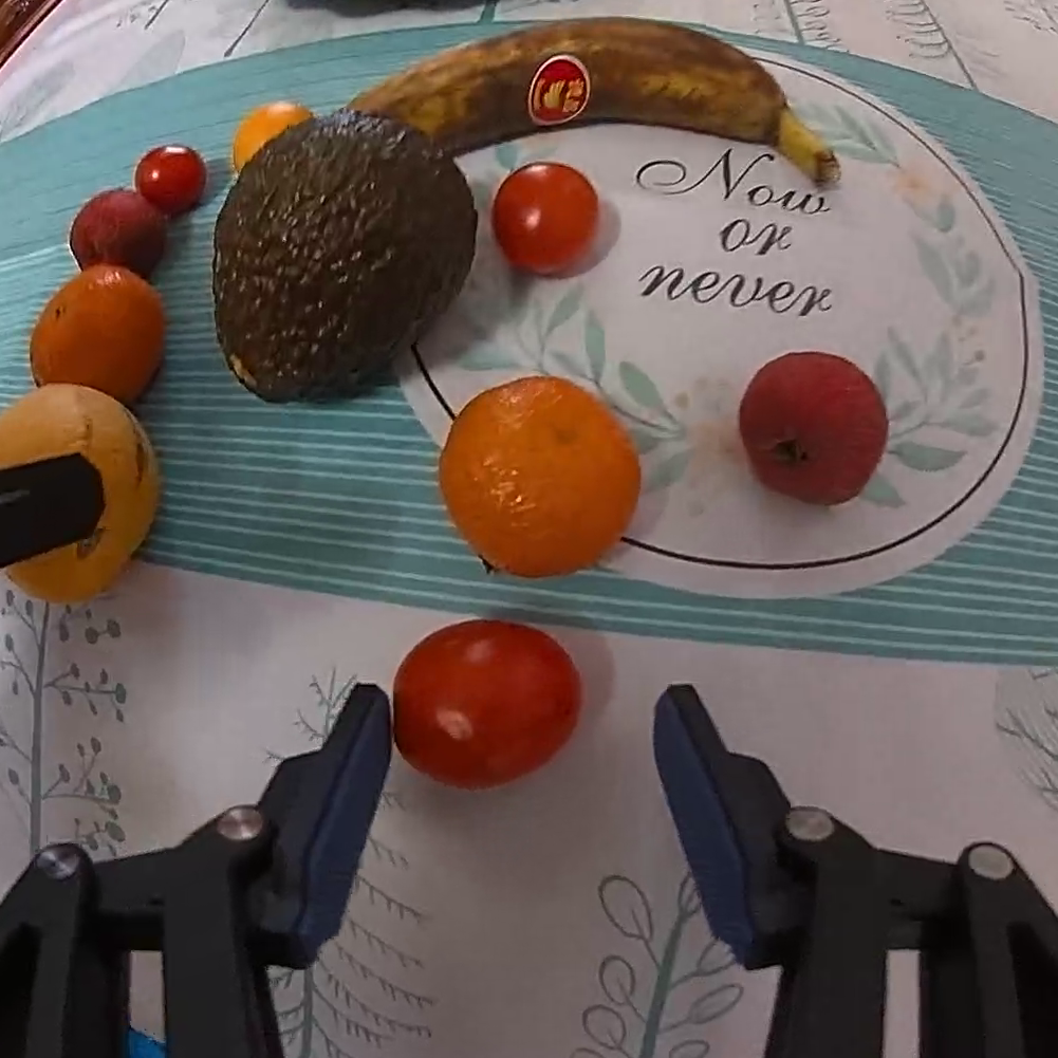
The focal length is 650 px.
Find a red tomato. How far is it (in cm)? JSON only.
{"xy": [487, 704], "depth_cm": 11.4}
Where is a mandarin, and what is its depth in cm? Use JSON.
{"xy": [540, 472], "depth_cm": 11.6}
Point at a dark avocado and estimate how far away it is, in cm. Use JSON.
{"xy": [342, 253], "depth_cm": 11.5}
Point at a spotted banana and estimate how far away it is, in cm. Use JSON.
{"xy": [604, 85], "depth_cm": 15.7}
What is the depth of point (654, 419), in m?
0.15
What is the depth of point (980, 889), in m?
0.06
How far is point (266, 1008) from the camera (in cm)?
5.1
